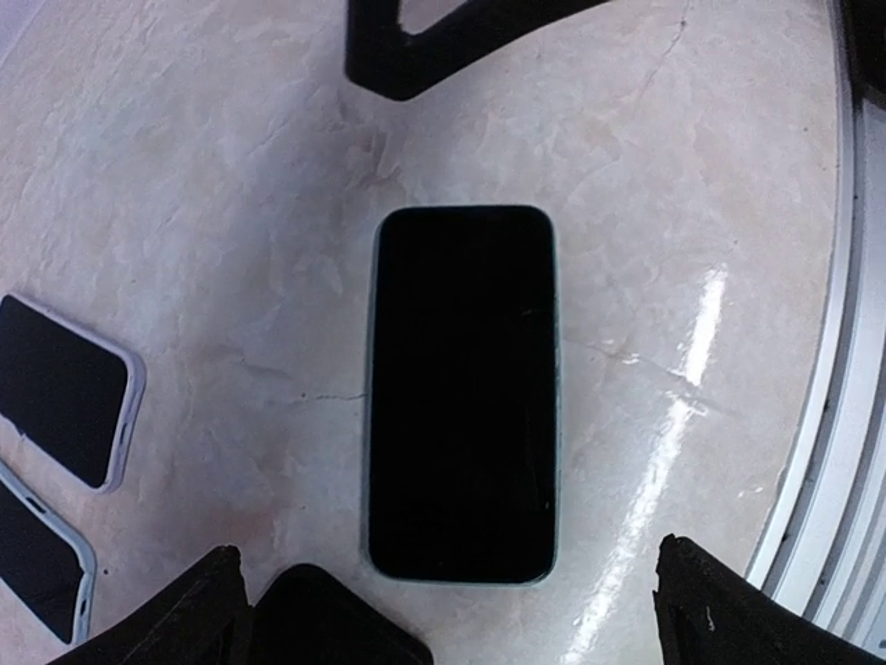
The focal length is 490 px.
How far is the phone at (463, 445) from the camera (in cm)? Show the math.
Actual size ≈ 14.4 cm
Endpoints: (463, 208), (463, 581)
Apparent size = 581 - 208 = 373 px
Depth = focal length · actual size / apparent size = 490 · 14.4 / 373 = 18.9 cm
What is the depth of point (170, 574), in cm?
19.1
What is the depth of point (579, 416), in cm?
18.0
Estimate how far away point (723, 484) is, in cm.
16.6
